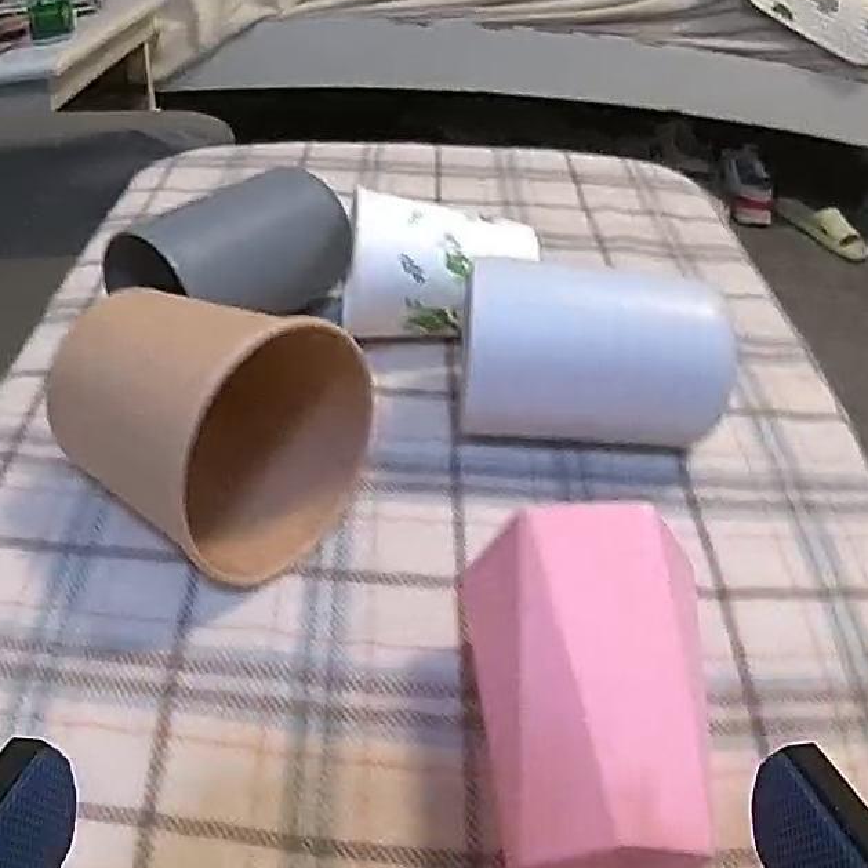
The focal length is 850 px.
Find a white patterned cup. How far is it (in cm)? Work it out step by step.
Pixel: (422, 257)
Opposite edges: (430, 337), (448, 208)
Size in pixels = √((448 − 430)² + (337 − 208)²) = 130 px
Physical size ≈ 5.8 cm
Depth = focal length × physical size ÷ size in pixels = 850 × 5.8 ÷ 130 = 37.9 cm
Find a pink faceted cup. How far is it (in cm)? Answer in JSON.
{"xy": [587, 697], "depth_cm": 19.5}
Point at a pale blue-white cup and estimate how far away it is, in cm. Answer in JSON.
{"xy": [592, 363], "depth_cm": 30.0}
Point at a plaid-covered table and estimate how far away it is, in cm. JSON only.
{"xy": [221, 836], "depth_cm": 22.0}
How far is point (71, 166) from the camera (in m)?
0.81
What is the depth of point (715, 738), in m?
0.24
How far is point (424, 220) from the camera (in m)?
0.35
